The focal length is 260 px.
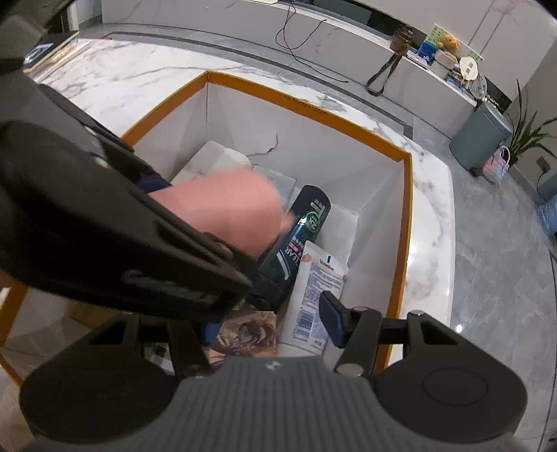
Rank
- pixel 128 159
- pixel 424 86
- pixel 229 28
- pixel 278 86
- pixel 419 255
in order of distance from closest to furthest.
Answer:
pixel 128 159, pixel 419 255, pixel 278 86, pixel 424 86, pixel 229 28

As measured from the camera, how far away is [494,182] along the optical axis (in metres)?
1.184

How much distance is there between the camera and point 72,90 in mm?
340

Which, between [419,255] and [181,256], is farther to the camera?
[419,255]

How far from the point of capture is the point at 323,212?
0.889 ft

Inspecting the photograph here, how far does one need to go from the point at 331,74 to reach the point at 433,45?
715 millimetres

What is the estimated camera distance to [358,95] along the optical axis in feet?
4.129

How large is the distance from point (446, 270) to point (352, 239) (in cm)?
15.8

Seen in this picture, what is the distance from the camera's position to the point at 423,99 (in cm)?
120.8

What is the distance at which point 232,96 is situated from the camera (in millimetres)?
231

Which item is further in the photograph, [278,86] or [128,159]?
[278,86]

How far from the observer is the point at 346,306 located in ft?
0.715

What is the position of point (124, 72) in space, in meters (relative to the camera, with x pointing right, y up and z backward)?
(-0.297, 0.321, -0.382)

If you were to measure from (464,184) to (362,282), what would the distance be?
4.395 feet

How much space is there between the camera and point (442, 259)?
311mm

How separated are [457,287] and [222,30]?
195.8 centimetres

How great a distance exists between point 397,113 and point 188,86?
1431 millimetres

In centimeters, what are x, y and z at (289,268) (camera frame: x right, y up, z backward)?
(1.3, -3.0, -23.2)

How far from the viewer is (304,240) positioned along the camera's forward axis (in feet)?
0.813

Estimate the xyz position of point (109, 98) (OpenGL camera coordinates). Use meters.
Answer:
(-0.283, 0.233, -0.338)

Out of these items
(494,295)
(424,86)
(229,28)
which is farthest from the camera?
(229,28)

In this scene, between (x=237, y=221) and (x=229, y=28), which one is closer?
(x=237, y=221)

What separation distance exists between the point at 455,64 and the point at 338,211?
1572 millimetres
